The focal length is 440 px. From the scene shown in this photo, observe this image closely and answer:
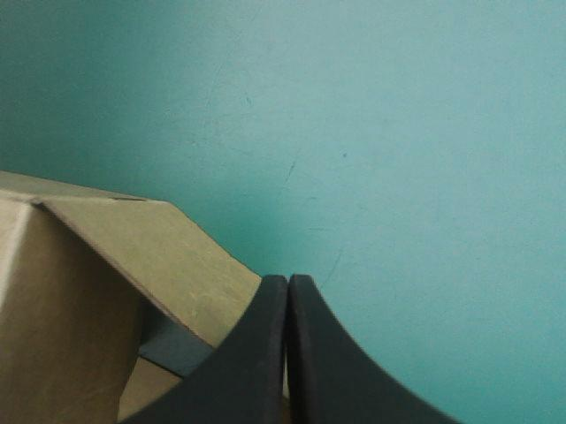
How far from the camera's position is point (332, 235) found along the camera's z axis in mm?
300

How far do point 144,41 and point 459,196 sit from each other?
9.33 inches

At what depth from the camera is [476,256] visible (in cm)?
30.5

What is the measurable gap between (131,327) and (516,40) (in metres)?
0.314

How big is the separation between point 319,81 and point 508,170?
14.4 centimetres

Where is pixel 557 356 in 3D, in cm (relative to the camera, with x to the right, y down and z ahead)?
(19.4, 11.6, 30.9)

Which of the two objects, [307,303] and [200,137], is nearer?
[307,303]

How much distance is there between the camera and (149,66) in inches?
11.42

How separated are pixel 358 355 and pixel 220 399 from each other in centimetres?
2.8

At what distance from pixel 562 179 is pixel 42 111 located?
1.161ft

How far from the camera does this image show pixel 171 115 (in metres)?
0.292

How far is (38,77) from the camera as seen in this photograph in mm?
286

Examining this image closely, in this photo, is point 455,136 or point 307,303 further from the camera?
point 455,136

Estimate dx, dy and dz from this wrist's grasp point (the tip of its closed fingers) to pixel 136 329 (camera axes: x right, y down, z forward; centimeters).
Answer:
(-9.2, 5.4, 15.1)

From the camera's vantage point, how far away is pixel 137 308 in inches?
10.58

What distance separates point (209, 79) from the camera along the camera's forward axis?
11.54 inches

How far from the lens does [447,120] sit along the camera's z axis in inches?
11.91

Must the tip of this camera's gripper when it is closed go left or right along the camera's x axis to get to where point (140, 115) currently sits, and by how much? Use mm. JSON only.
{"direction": "left", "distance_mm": 95}

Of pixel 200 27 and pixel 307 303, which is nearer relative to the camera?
pixel 307 303

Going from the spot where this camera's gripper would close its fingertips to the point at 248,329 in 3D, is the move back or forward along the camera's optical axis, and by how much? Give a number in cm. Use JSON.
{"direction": "back", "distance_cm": 3.4}

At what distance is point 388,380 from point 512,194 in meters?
0.274

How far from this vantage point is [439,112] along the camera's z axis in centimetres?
30.2

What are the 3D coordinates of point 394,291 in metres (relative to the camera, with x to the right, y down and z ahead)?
(0.078, 0.070, 0.303)

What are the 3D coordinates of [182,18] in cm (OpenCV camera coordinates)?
(-6.6, -11.4, 29.1)

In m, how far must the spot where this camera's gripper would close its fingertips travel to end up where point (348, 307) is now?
0.190
